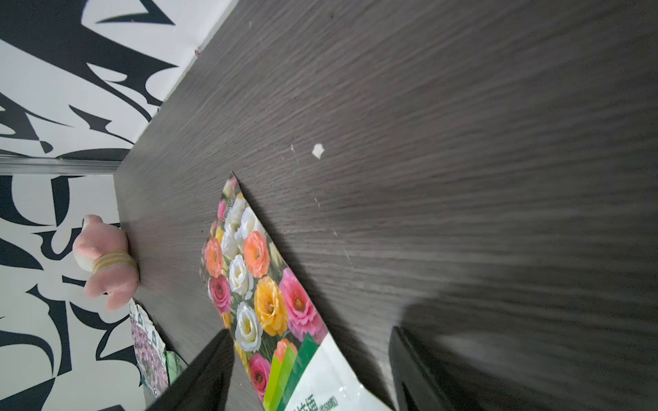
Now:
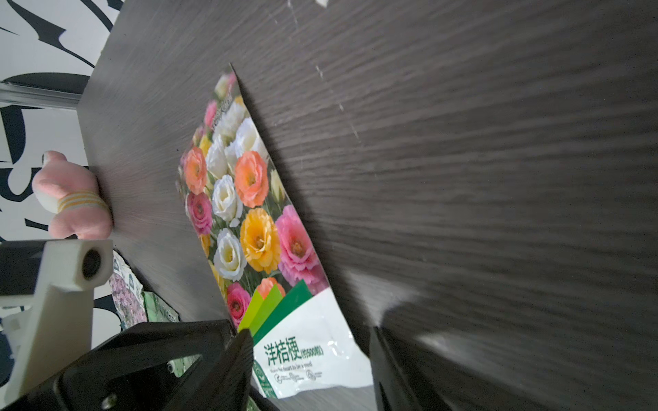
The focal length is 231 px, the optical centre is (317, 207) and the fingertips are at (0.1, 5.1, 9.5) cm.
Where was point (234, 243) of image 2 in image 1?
[250, 314]
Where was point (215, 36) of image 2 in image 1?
[235, 154]
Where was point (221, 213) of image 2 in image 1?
[237, 289]
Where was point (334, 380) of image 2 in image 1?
out of view
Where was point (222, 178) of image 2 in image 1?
[235, 258]
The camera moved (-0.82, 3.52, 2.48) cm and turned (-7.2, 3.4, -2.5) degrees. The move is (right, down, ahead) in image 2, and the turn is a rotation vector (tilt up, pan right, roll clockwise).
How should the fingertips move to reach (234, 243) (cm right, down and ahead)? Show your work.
Match in image 1: (250, 314)
Lens distortion: small, but non-square pixels can throw off triangulation
Depth by eye ≈ 14.5 cm
Right of the camera ≈ -5.2 cm
Down from the camera ≈ 2.1 cm
Offset = (right, down, depth) - fingertips = (-5.2, 2.1, 14.5) - (0.1, 5.1, 9.5) = (-5.3, -3.0, 5.0) cm
Between the fingers? no
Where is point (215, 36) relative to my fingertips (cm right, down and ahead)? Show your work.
Match in image 1: (235, 154)
Lens distortion: small, but non-square pixels can throw off triangulation
Depth by eye ≈ 14.1 cm
Right of the camera ≈ -6.3 cm
Down from the camera ≈ -9.8 cm
Offset = (right, down, depth) - fingertips = (-6.3, -9.8, 14.1) - (0.1, 5.1, 9.5) = (-6.4, -14.9, 4.6) cm
Between the fingers? no
